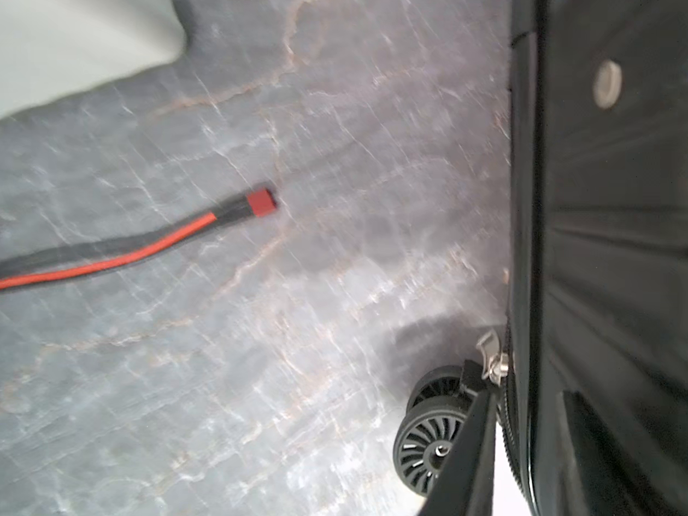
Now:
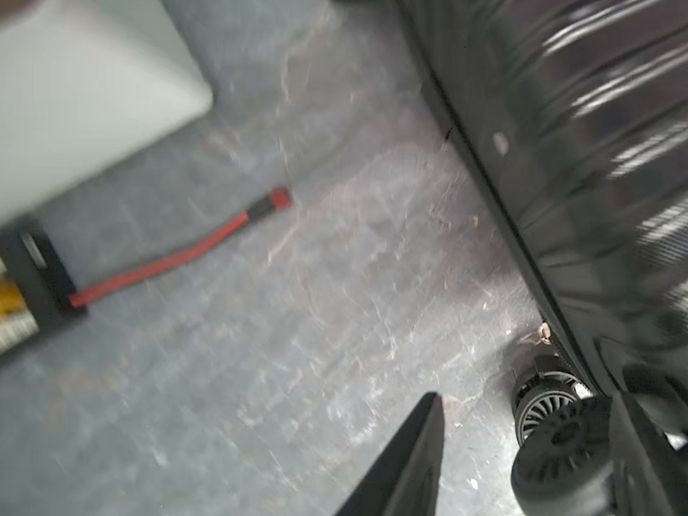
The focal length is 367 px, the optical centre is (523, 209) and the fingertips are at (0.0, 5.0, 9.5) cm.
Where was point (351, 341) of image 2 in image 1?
[328, 398]
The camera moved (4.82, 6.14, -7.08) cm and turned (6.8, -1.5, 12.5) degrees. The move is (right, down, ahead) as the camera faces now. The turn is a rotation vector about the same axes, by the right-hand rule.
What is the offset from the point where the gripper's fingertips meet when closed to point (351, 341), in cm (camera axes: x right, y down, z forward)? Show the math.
Same point in image 1: (328, 398)
Lens distortion: small
With the camera's turn undone = (328, 398) rotated by (-6.8, 1.5, -12.5) degrees = (378, 494)
Parallax in y = 494 - 341 = 153 px
Pixels from centre = 494 - 209 = 285 px
Depth = (focal length × move down - pixels from centre × move ahead) / parallax = (367 × 6.14 - 285 × (-7.08)) / 153 = (2253.38 - (-2017.8)) / 153 = 4271.18 / 153 = 27.9 cm
Right of the camera ≈ -13.1 cm
Down from the camera ≈ 9.4 cm
From the fingertips = (right, down, depth) - fingertips = (-13.1, 9.4, 27.9) - (0.0, 5.0, 9.5) = (-13.1, 4.4, 18.4) cm
If I closed now, would that point be between the fingertips? no
